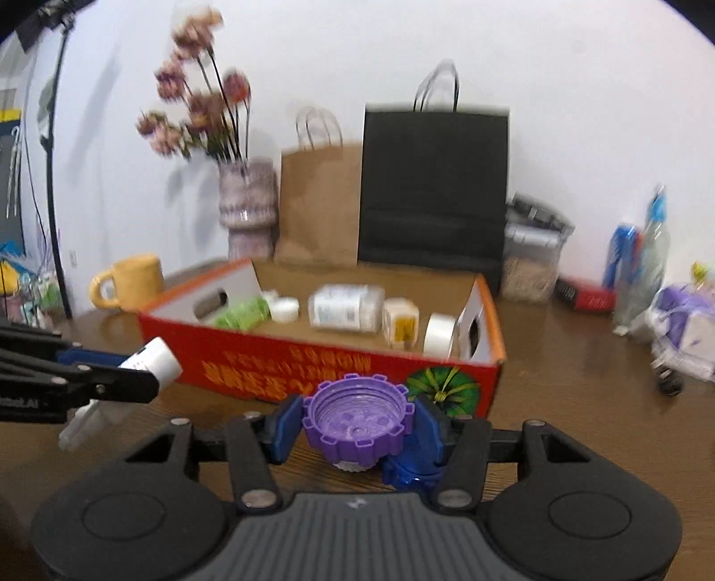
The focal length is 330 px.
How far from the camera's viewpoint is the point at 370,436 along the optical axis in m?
0.121

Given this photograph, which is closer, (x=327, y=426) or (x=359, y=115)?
(x=327, y=426)

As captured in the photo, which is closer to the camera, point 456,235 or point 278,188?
point 456,235

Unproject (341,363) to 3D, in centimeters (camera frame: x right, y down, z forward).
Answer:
(-1.2, 2.8, 22.7)

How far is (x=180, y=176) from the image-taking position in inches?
31.72

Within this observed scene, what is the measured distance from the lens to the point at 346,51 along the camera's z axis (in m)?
0.541

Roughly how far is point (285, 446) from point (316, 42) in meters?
0.812

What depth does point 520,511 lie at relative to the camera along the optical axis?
0.159 feet

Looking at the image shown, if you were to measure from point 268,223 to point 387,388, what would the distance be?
0.623 m

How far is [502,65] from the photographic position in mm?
457

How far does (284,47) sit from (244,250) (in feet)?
1.684

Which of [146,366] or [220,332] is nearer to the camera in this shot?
[146,366]

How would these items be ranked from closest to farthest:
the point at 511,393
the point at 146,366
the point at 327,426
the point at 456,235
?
the point at 327,426
the point at 146,366
the point at 511,393
the point at 456,235

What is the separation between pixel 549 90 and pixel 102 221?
4.989ft

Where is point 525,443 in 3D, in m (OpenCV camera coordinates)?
(0.045, 0.033, 0.078)

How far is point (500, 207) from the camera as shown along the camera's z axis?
0.478 metres

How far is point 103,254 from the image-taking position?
3.509ft

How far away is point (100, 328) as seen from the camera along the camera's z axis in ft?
1.332

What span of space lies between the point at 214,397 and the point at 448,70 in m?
0.680

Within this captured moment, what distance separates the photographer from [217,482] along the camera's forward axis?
0.187 metres

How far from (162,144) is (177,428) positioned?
2.287 ft

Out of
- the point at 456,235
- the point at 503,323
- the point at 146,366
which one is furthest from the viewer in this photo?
the point at 456,235

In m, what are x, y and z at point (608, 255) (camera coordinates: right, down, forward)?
(0.502, -0.135, 0.521)
